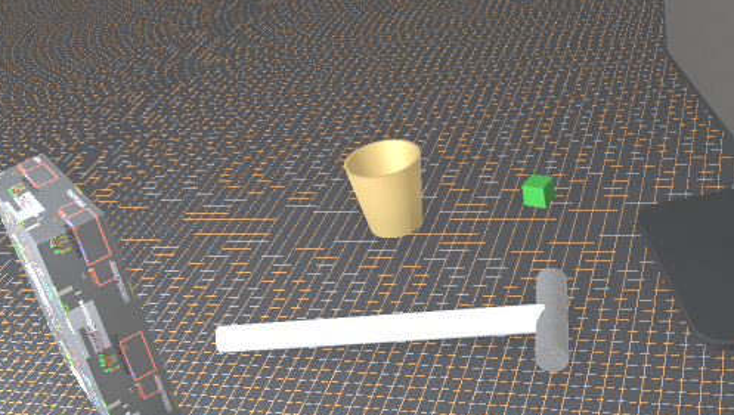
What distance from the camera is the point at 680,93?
4.036 feet

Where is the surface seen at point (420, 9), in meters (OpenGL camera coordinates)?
(0.083, 0.309, -1.641)

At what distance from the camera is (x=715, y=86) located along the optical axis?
3.125 ft

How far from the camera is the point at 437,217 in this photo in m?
1.10

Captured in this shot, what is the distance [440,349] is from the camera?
919 mm

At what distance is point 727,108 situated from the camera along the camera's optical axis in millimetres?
930

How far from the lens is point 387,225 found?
1.08 metres

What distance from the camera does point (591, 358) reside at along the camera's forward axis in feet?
2.86

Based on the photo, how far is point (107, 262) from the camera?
81.4cm

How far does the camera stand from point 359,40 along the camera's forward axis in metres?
1.58

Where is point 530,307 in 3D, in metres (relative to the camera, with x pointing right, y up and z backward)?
(0.140, -0.086, -0.902)

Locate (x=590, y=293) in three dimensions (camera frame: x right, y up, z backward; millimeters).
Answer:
(199, -76, -945)
